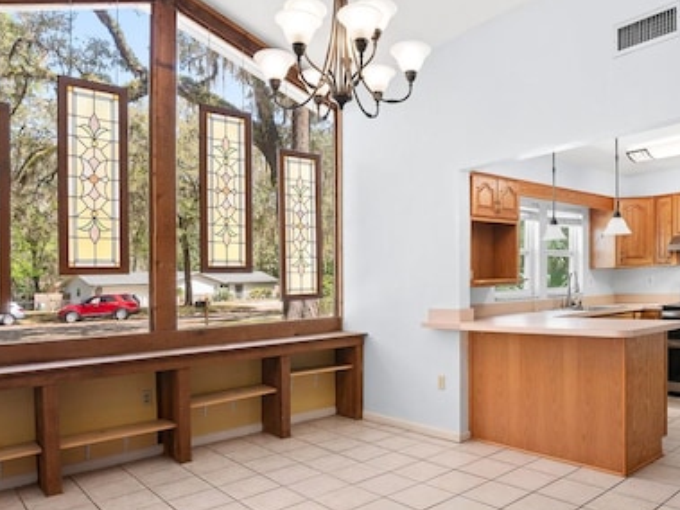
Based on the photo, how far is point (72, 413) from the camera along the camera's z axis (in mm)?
4052

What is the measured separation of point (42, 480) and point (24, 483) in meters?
0.25

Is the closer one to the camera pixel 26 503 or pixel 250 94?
pixel 26 503

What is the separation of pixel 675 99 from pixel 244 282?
3.32 meters

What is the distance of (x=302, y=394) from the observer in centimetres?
511

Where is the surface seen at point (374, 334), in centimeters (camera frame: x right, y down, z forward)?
(31, 69, 503)

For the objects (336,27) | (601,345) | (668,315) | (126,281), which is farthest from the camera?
(668,315)

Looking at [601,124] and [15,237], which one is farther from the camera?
[15,237]

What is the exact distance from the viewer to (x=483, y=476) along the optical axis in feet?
11.6

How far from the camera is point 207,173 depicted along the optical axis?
179 inches

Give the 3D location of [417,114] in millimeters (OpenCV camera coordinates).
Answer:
(631, -1131, 4614)

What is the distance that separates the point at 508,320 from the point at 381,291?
1.14 metres

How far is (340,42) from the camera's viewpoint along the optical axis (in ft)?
9.26

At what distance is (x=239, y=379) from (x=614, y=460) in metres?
2.84

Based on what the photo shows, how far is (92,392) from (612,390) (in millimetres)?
3412

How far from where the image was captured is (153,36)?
171 inches

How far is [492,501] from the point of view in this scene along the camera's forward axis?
313 cm

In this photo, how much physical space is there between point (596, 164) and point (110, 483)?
17.8 ft

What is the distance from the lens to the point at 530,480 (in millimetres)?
3414

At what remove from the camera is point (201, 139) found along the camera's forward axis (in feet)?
14.9

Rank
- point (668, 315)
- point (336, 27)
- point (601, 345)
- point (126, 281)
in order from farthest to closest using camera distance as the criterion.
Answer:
1. point (668, 315)
2. point (126, 281)
3. point (601, 345)
4. point (336, 27)

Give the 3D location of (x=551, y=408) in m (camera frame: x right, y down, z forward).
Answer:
(1.44, 1.05, 3.81)
